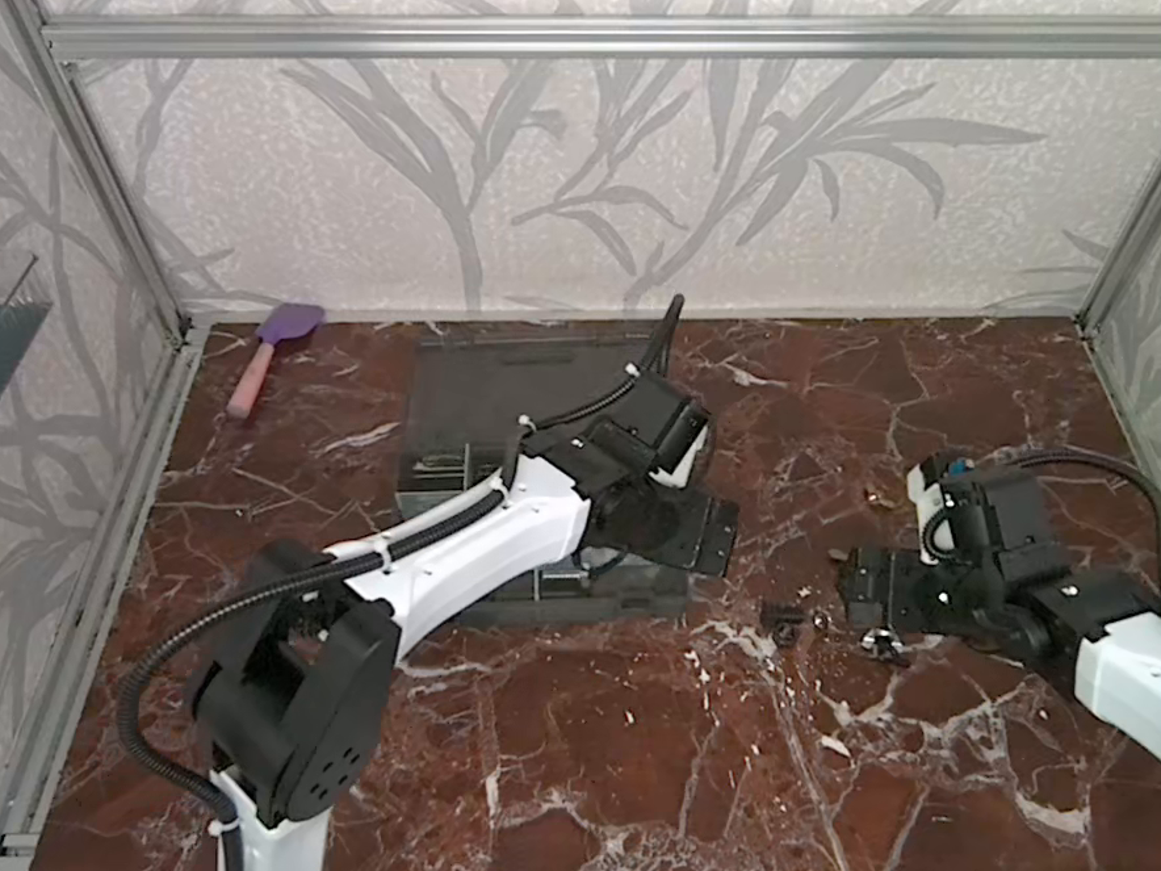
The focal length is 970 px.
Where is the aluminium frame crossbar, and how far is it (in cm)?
(1141, 40), 96.5 cm
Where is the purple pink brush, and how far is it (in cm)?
(292, 318), 125.5 cm
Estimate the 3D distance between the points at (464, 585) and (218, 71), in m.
0.713
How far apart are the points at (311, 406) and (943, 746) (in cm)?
77.7
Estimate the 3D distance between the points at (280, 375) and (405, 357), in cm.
15.2
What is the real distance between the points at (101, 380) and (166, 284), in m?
0.152
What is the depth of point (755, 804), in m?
0.856
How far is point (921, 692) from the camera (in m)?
0.929
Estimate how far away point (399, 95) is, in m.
1.037
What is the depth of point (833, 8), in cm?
97.4
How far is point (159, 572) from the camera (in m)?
1.011
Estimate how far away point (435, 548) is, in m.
0.554
